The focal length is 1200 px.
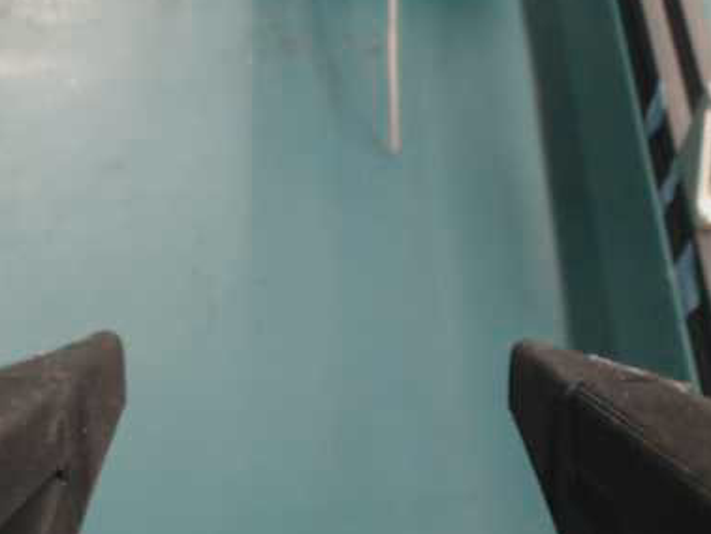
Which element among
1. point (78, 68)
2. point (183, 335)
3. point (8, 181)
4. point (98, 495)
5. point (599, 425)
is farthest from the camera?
point (78, 68)

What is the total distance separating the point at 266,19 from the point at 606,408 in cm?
31.4

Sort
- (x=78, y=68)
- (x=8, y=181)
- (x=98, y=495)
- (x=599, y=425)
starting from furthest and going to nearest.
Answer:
1. (x=78, y=68)
2. (x=8, y=181)
3. (x=98, y=495)
4. (x=599, y=425)

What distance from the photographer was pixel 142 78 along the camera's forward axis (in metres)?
0.396

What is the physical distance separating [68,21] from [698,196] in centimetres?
21.9

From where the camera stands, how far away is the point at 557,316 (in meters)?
0.347

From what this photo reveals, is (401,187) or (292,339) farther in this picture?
(401,187)

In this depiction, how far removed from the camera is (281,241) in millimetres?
356

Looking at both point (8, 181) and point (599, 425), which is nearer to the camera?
point (599, 425)

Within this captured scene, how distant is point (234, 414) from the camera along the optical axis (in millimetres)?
318

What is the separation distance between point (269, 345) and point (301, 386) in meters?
0.016

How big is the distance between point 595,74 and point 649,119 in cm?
5.0

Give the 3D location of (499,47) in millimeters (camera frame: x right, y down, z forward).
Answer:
(49, -75, 418)

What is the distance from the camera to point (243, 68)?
40.2 centimetres

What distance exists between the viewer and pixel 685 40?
1.233 feet

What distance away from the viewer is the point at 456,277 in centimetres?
35.3

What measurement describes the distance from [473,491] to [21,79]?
0.202 metres

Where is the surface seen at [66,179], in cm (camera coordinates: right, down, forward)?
(-8.9, -2.7, 36.5)

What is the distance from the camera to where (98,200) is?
1.184ft

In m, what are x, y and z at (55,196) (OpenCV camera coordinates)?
(-0.091, -0.022, 0.361)

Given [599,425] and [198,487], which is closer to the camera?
[599,425]

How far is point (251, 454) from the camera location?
311mm

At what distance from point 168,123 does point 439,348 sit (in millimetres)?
118
